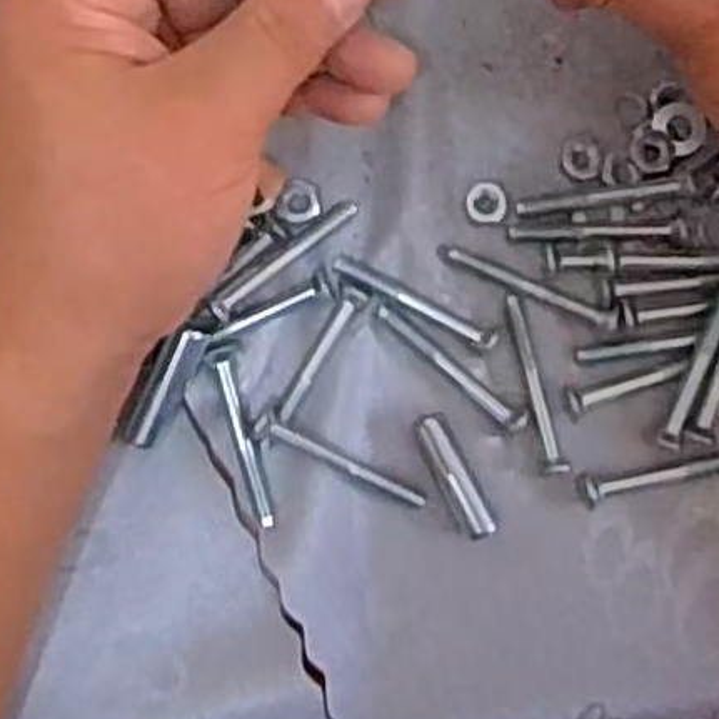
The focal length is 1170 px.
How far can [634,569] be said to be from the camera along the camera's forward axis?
0.362 meters

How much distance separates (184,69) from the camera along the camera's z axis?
266 millimetres

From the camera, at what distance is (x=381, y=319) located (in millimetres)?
361

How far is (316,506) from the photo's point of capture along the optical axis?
0.361 m

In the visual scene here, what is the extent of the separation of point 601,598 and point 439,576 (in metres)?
0.050

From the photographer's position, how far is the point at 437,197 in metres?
0.362

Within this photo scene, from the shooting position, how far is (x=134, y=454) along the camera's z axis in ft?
1.182

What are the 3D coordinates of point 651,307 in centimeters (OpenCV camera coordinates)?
(9.2, -1.6, 36.1)

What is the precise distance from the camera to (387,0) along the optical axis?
0.365 m

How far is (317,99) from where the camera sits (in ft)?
1.020

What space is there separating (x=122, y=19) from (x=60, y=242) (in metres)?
0.053

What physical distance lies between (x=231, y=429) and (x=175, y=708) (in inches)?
3.25

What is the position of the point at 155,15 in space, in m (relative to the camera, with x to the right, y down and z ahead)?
(-0.050, -0.085, 0.286)

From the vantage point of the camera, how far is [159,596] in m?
0.361

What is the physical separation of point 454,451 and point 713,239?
0.349ft

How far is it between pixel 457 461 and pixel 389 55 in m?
0.125

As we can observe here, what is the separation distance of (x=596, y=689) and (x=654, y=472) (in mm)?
68

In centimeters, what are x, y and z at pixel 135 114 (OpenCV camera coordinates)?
(-5.0, -5.5, 26.3)
